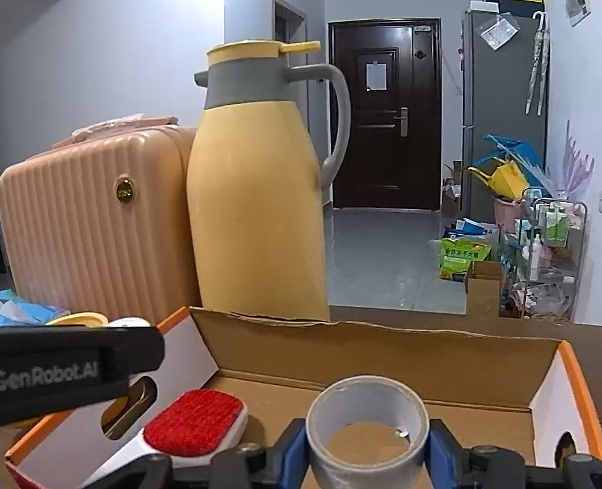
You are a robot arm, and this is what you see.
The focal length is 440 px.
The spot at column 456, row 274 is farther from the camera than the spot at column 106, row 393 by 242 cm.
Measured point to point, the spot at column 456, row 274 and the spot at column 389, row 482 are 258 cm apart.
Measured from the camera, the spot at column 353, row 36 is 423 cm away.
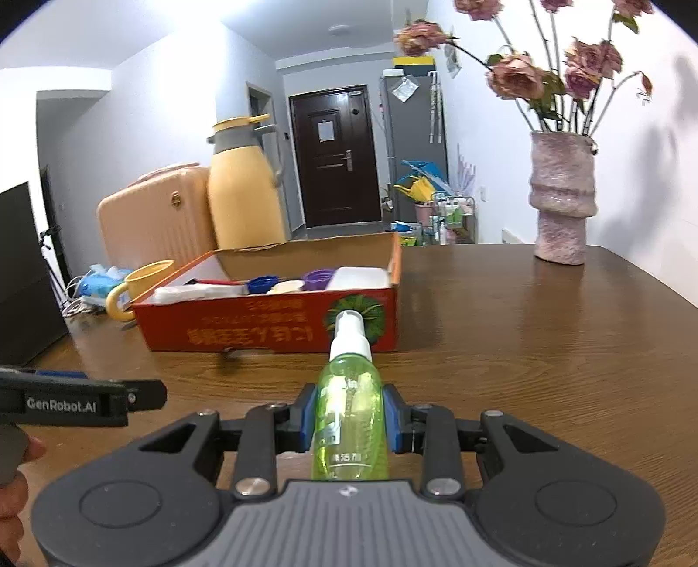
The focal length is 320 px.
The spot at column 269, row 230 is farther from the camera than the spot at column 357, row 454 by 49 cm.
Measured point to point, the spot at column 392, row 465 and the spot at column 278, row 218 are 53 cm apart.
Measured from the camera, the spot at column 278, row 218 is 60 cm away.
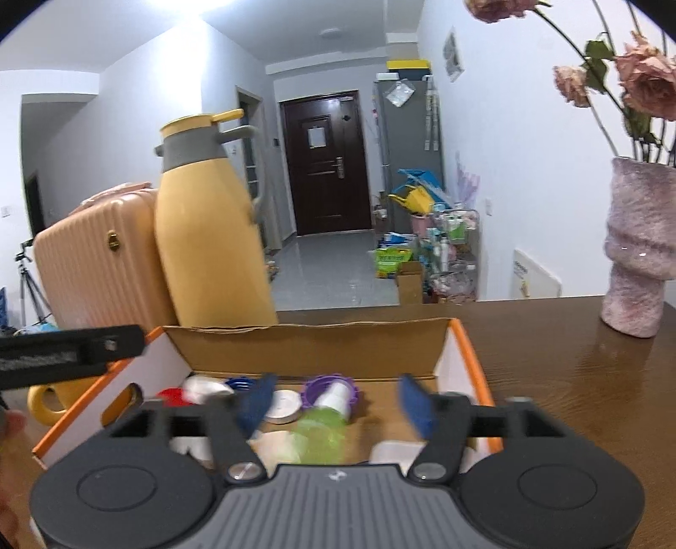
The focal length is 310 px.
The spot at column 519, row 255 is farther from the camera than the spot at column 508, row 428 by 110 cm.
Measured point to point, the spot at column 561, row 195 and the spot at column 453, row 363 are 91 cm apart.
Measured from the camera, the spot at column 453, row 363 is 25 cm away.
